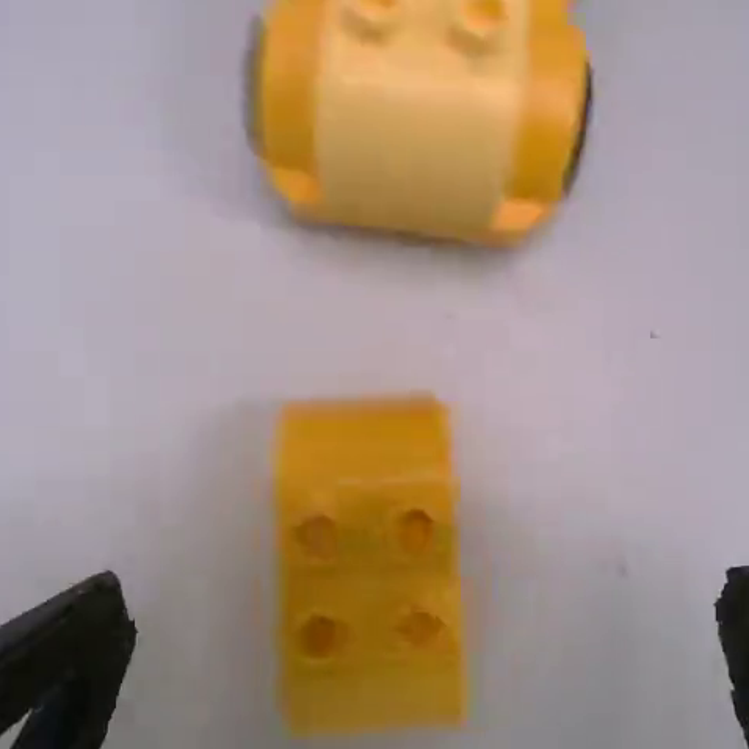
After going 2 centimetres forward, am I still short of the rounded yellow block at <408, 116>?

Yes

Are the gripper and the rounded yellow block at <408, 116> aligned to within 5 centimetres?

No

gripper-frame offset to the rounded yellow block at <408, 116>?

Left 0.3 centimetres / up 6.8 centimetres / forward 3.5 centimetres

